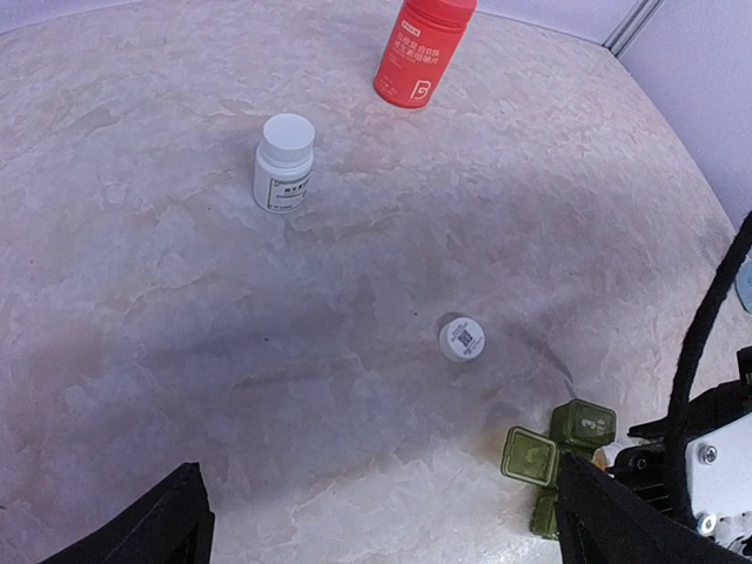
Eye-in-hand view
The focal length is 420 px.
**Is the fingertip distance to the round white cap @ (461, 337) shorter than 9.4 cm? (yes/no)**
no

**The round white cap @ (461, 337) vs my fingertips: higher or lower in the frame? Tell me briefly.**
The round white cap @ (461, 337) is higher in the frame.

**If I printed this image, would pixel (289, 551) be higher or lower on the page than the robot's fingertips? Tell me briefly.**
In the image, pixel (289, 551) appears lower than the robot's fingertips.

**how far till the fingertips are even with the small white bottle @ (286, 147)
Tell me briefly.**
I'd say 15.3 cm.

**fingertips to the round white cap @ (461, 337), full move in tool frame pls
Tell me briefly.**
Go 4.9 cm right, 4.8 cm down and 13.9 cm forward.

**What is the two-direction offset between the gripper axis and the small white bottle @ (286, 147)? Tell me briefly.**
Move 4.8 cm left and 6.0 cm up.

